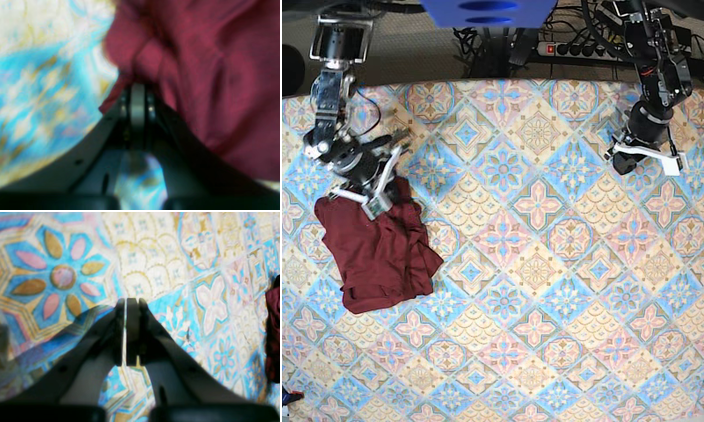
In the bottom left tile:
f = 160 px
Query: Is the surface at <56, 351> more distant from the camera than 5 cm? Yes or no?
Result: yes
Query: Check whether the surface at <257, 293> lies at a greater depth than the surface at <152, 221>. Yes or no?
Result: yes
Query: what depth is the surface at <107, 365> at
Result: 9.1 cm
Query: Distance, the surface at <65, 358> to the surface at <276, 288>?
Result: 44.6 cm
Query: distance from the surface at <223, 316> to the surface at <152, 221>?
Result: 16.7 cm
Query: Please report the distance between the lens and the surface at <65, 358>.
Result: 6.6 cm
